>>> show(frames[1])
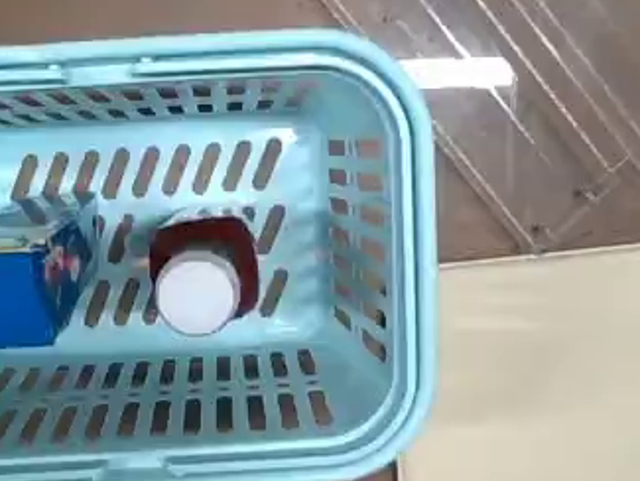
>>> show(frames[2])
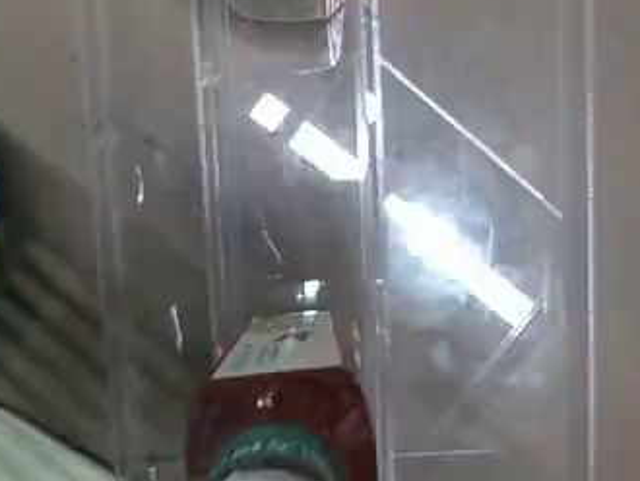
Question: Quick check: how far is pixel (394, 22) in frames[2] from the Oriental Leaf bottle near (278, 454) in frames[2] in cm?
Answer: 30.3 cm

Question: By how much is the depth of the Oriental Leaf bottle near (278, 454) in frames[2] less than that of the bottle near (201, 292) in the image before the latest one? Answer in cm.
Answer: 16.7 cm

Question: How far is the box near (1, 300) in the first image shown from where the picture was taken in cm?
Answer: 35.9 cm

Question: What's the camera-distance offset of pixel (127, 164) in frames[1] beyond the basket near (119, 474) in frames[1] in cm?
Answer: 15.0 cm

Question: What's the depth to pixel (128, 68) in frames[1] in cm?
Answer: 37.1 cm

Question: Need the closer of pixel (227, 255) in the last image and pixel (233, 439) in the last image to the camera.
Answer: pixel (233, 439) in the last image

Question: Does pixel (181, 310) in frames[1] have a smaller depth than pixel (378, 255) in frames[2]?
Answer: yes

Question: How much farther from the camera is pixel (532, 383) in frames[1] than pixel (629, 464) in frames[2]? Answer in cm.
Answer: 16.0 cm

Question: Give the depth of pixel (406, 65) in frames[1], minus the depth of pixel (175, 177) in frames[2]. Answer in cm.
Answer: 12.3 cm

